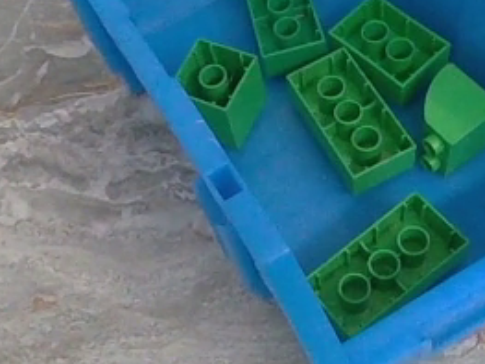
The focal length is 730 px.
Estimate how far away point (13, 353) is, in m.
0.352
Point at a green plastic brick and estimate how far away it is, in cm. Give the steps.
Location: (345, 111)
Opposite edges: (312, 63), (390, 177)
Size in pixels = sqrt((390 - 312)^2 + (177 - 63)^2) = 138 px
Physical size ≈ 6.8 cm
Depth = focal length * physical size / size in pixels = 730 * 6.8 / 138 = 36.0 cm
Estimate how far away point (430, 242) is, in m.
0.304
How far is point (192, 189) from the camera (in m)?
0.366
